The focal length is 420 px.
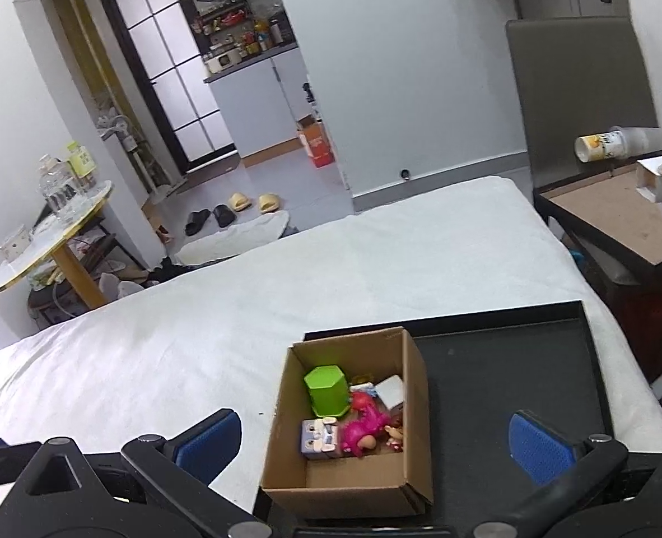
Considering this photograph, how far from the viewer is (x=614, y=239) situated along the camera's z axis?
53.4 centimetres

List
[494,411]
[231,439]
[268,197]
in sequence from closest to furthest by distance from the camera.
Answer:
1. [231,439]
2. [494,411]
3. [268,197]

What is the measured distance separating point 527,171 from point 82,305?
194.8 cm

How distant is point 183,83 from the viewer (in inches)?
116.04

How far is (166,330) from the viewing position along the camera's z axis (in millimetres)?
819

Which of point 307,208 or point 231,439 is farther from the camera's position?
point 307,208

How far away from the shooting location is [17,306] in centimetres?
149.0

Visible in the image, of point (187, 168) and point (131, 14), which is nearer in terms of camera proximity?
point (131, 14)

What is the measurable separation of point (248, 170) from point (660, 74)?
8.292 ft

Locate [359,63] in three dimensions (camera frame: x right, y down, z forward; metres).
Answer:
(0.093, -0.817, 1.513)

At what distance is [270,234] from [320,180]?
52.3 cm

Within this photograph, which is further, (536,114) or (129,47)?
(129,47)

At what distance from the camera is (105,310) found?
3.320 ft

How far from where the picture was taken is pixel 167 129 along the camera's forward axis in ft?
10.375

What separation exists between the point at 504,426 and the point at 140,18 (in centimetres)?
354.3

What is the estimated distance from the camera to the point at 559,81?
2.495ft

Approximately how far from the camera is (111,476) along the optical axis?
0.248ft

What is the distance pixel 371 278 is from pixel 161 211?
2580mm

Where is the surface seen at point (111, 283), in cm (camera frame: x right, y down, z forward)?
(-86.1, 3.8, 147.5)

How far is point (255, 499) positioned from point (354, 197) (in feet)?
5.001

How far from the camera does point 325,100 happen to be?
161.4 centimetres

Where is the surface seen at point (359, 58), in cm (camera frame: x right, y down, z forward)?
(9.4, -83.5, 150.2)

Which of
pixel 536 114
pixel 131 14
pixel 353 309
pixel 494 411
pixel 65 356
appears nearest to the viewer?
pixel 494 411
